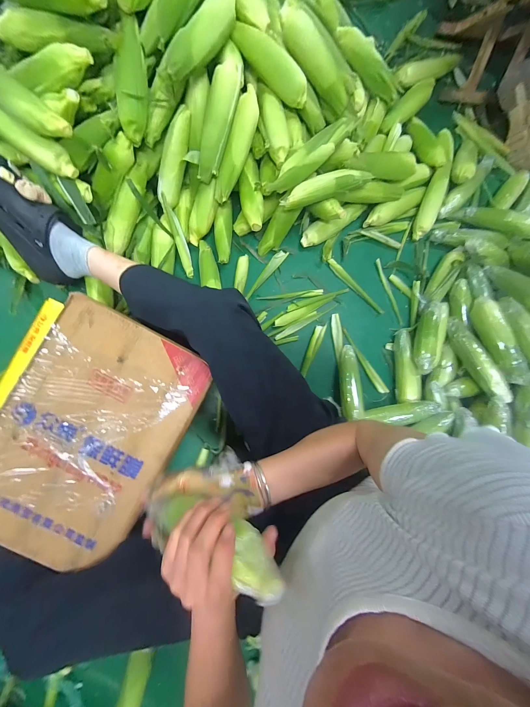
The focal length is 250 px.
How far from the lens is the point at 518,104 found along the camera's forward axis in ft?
2.18

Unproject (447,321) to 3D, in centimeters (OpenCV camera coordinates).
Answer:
(49.9, -8.7, 67.8)

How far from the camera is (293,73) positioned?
20.65 inches

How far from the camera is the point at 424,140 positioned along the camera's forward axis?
71.2 cm

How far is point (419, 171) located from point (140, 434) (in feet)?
3.04

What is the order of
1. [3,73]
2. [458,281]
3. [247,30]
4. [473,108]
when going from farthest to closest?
[473,108] > [458,281] > [247,30] > [3,73]

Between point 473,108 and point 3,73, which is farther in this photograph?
point 473,108

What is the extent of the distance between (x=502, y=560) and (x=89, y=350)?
563 mm

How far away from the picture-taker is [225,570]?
209 mm

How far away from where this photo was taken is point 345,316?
2.350 ft

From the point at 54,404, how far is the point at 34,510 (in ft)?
0.59

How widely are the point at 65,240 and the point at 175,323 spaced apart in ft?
1.01

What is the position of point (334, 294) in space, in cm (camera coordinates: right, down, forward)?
(19.7, -16.6, 70.4)

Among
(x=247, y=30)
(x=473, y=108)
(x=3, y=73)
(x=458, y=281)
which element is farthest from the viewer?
(x=473, y=108)

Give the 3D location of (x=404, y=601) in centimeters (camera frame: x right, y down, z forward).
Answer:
(8.9, 15.9, 16.0)

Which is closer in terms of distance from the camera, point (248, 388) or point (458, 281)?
point (248, 388)

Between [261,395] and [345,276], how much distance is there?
442 millimetres

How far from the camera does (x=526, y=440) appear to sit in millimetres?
547

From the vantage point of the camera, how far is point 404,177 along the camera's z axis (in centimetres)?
66.3

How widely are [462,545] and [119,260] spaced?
64.2 centimetres

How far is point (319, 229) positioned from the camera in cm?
67.0

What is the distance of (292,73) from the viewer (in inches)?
20.67

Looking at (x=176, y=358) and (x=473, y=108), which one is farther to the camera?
(x=473, y=108)
